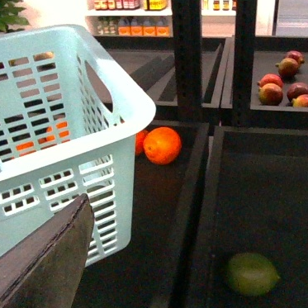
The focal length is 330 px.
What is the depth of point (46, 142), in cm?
49.5
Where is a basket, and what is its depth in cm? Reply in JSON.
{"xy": [52, 157], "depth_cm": 23.5}
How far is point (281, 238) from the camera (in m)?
0.62
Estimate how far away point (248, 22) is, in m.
0.72
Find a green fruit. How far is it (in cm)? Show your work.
Pixel: (252, 273)
Edges: (226, 274), (278, 274)
Apparent size = 278 - 226 = 52 px
Actual size ~ 8.2 cm
Depth = focal length * actual size / apparent size = 330 * 8.2 / 52 = 52.0 cm
